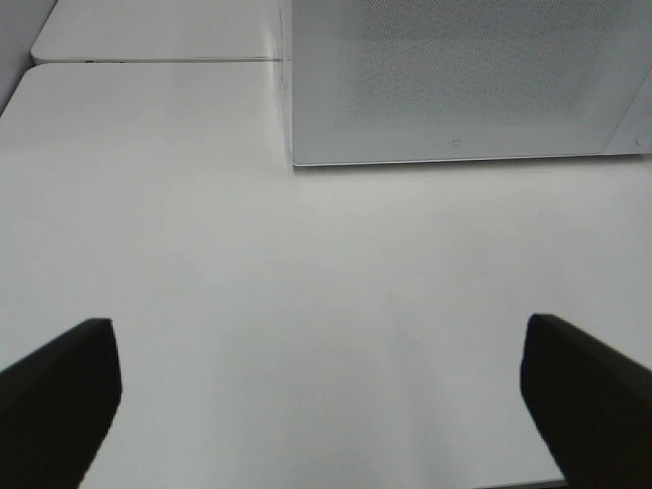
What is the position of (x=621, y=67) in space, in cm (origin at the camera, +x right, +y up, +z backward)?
(27.9, 14.5, -47.5)

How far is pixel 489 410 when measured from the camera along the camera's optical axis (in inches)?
14.53

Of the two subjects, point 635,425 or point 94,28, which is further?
point 94,28

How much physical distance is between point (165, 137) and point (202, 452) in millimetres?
356

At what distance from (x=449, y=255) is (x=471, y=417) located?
5.88 inches

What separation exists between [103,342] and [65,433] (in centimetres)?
2.0

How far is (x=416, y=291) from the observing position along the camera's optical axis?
436 millimetres

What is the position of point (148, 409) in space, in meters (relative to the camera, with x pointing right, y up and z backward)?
(-0.126, -0.134, -0.364)

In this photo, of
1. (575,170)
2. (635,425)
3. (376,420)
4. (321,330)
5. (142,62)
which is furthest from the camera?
(142,62)

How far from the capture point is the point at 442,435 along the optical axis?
35.6 cm

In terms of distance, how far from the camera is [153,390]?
373 mm

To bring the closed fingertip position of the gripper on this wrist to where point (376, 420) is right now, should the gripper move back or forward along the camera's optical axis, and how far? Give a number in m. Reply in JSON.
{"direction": "forward", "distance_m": 0.241}

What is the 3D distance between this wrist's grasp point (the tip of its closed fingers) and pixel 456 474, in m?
0.272

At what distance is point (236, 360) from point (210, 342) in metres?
0.027

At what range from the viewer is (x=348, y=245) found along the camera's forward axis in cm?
47.1

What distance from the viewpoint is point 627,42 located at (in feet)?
1.494

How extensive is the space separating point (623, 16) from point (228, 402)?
455 mm

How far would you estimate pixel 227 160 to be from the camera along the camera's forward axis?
0.549m

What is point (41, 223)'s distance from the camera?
0.481 metres

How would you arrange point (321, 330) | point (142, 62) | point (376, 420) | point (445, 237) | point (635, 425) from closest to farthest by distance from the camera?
point (635, 425)
point (376, 420)
point (321, 330)
point (445, 237)
point (142, 62)

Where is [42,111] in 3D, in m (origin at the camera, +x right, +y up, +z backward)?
(-0.333, 0.131, -0.600)

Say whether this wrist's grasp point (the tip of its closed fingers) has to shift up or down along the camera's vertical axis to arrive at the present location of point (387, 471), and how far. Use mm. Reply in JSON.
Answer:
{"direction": "down", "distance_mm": 135}

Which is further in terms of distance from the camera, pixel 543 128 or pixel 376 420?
pixel 543 128

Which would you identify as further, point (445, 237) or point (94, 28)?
point (94, 28)

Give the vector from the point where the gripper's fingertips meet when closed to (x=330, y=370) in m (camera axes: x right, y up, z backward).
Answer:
(0.005, -0.082, -0.266)

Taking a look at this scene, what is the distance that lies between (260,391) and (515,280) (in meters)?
0.241

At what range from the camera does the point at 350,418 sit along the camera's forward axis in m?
0.362
